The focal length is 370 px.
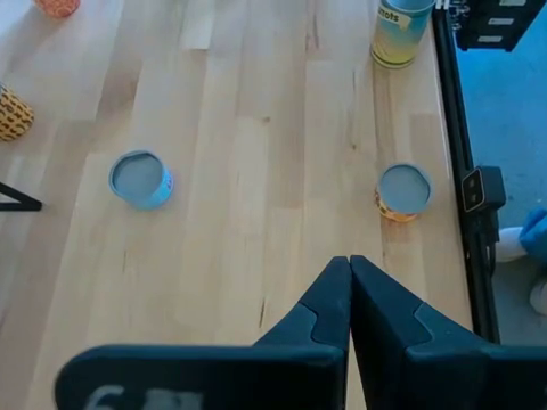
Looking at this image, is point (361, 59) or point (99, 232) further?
point (361, 59)

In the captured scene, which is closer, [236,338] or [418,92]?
[236,338]

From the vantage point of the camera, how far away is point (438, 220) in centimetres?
43.4

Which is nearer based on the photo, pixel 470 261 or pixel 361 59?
pixel 470 261

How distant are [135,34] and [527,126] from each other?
1.445 meters

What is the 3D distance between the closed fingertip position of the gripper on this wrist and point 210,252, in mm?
352

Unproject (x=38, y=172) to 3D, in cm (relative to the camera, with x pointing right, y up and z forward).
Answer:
(-30.0, 4.2, 50.2)

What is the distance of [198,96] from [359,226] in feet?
0.936

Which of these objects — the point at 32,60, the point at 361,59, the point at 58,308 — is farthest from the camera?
the point at 32,60

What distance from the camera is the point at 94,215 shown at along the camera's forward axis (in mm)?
475

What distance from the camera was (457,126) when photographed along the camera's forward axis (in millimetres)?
475

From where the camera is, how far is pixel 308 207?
45.4cm

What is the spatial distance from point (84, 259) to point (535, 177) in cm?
147.2

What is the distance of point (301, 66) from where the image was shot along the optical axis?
0.530m

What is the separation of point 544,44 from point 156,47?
170.7cm

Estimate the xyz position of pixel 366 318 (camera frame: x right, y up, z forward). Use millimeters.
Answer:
(20, -25, 78)

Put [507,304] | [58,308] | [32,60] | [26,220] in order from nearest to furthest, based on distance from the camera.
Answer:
[58,308] < [26,220] < [32,60] < [507,304]

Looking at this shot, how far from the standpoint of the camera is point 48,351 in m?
0.422

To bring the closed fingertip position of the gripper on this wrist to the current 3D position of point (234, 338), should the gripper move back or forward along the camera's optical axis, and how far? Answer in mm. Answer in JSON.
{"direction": "forward", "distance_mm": 301}

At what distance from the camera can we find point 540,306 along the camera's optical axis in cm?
110.4

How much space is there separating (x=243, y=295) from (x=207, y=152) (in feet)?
0.630

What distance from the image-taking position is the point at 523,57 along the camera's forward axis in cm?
147.6

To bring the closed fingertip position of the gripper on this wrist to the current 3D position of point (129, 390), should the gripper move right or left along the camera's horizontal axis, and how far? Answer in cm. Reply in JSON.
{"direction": "left", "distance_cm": 3.6}

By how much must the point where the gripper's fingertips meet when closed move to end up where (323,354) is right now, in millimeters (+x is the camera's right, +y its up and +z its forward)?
(-16, 6, -73)

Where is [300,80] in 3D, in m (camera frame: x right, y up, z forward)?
(0.039, 0.176, 0.522)

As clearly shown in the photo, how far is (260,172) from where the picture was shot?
476 mm

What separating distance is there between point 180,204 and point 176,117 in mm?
127
